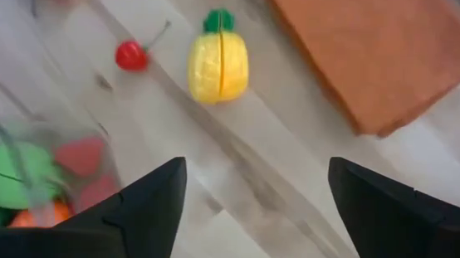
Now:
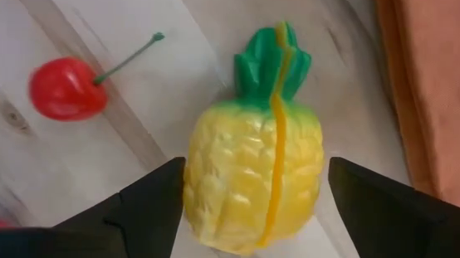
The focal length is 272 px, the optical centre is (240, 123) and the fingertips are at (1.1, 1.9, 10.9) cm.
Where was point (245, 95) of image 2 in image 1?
[209, 32]
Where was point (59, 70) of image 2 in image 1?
[128, 45]
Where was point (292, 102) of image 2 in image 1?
[231, 28]
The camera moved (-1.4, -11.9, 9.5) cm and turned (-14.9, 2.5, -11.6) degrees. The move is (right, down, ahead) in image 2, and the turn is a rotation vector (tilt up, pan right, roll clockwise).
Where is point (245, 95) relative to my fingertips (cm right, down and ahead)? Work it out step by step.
Match in image 1: (209, 32)
Lens distortion: small
Corrected for the turn = (209, 32) rotated by (14.9, -2.5, 11.6) degrees = (221, -63)
Shift in y = -63 - 95 = -158 px
Pixels from centre = -63 - 123 = -186 px
Depth = (focal length * move down - pixels from centre * move ahead) / shift = (272 * (-11.9) - (-186) * 9.5) / (-158) = (-3236.8 - (-1767)) / (-158) = -1469.8 / (-158) = 9.3 cm
Right of the camera = (x - centre x) * depth / focal length = (245 - 240) * 9.3 / 272 = 0.2 cm
Down from the camera = (y - centre y) * depth / focal length = (95 - 123) * 9.3 / 272 = -1.0 cm
From the fingertips = (right, down, depth) - fingertips = (0.2, -1.0, 9.3) - (1.1, 1.9, 10.9) = (-0.9, -2.9, -1.6) cm
Is that point where the fingertips would close? no
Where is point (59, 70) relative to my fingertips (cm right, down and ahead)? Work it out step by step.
Match in image 1: (128, 45)
Lens distortion: small
Corrected for the turn = (128, 45) rotated by (14.9, -2.5, 11.6) degrees = (126, -69)
Shift in y = -69 - 70 = -139 px
Pixels from centre = -69 - 123 = -192 px
Depth = (focal length * move down - pixels from centre * move ahead) / shift = (272 * (-11.9) - (-192) * 9.5) / (-139) = (-3236.8 - (-1824)) / (-139) = -1412.8 / (-139) = 10.2 cm
Right of the camera = (x - centre x) * depth / focal length = (59 - 240) * 10.2 / 272 = -6.8 cm
Down from the camera = (y - centre y) * depth / focal length = (70 - 123) * 10.2 / 272 = -2.0 cm
From the fingertips = (right, down, depth) - fingertips = (-6.8, -2.0, 10.2) - (1.1, 1.9, 10.9) = (-7.9, -3.9, -0.7) cm
Is that point where the fingertips would close? no
